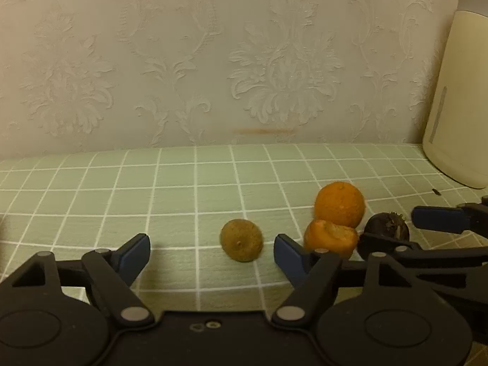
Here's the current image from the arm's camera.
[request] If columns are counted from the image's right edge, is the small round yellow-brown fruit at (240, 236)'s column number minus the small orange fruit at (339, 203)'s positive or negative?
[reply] positive
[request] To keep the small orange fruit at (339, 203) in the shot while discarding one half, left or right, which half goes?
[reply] left
